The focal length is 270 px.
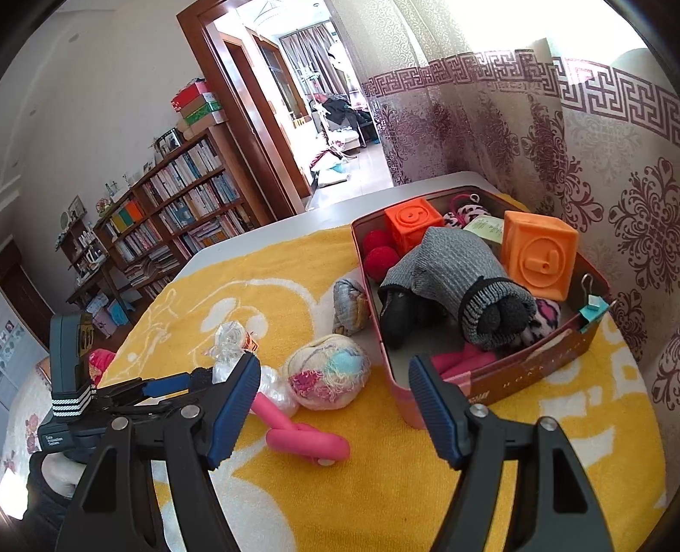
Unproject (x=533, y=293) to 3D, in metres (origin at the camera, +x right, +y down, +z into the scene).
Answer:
(0.141, 0.011, 0.154)

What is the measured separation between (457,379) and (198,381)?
0.677ft

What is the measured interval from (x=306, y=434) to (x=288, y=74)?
15.915 ft

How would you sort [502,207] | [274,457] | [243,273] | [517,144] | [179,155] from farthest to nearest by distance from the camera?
[179,155], [243,273], [517,144], [502,207], [274,457]

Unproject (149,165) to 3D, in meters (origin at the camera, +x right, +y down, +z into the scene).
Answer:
(-1.433, -0.862, 1.483)

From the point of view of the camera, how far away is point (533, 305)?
0.438 ft

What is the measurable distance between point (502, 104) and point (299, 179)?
105.92 inches

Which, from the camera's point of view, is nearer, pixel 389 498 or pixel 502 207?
pixel 389 498

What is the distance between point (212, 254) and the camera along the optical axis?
644 millimetres

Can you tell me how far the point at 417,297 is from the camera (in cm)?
20.2

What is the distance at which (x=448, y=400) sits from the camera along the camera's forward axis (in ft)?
0.25

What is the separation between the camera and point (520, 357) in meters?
0.12

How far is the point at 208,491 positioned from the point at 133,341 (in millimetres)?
558

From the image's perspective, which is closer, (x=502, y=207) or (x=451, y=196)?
(x=502, y=207)

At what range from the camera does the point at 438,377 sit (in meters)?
0.09

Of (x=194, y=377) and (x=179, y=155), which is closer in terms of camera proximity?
(x=194, y=377)

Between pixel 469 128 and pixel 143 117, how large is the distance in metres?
2.10

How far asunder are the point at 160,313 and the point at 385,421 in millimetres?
513

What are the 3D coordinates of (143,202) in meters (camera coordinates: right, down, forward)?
(-1.481, -0.582, 1.539)

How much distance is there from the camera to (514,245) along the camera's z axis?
15.5 cm

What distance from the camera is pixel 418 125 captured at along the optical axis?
1.536ft

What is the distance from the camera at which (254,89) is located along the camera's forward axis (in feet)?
6.84

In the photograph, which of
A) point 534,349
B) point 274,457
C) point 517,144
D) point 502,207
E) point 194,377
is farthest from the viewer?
point 517,144
